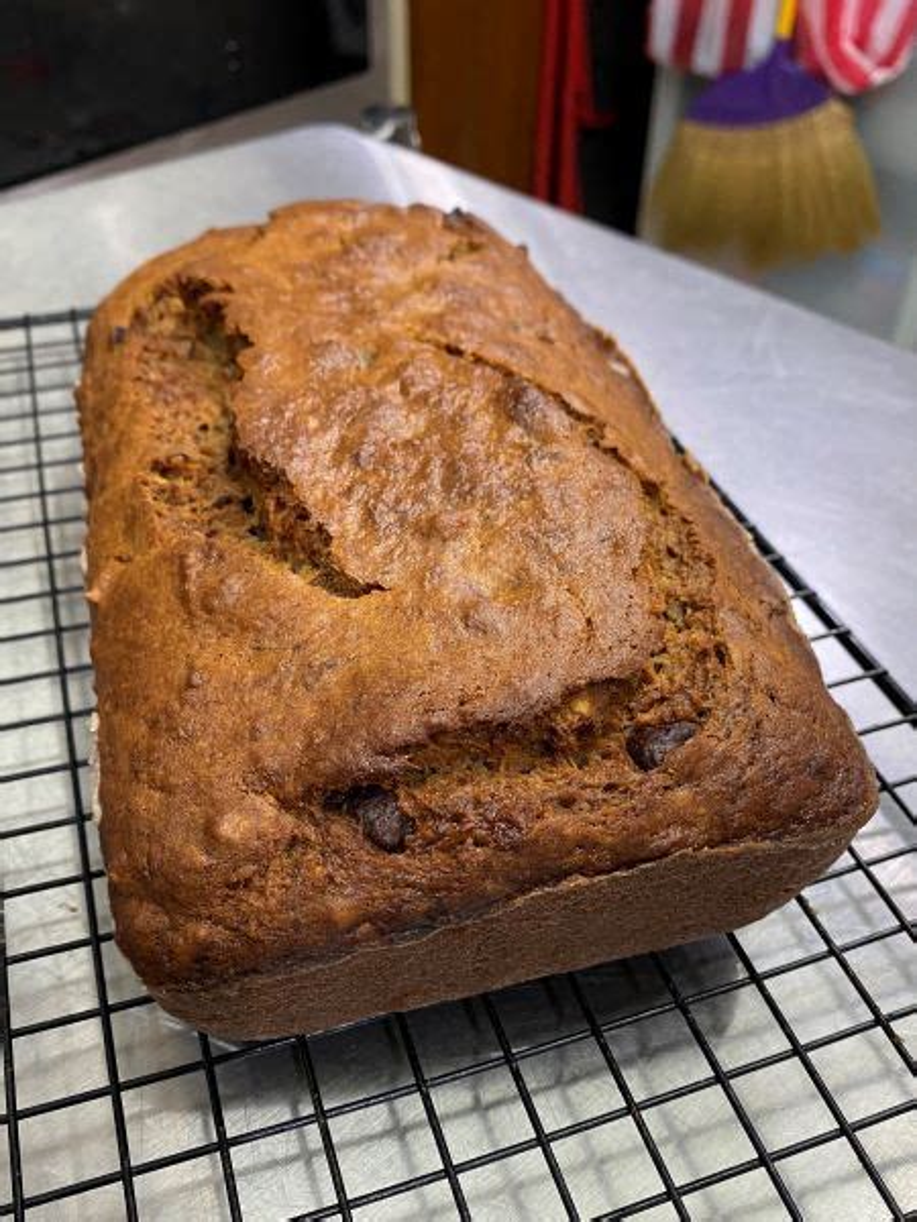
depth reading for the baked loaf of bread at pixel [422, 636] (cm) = 33.1
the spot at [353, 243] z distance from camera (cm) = 43.0
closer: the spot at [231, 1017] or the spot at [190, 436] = spot at [231, 1017]
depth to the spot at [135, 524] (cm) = 37.0
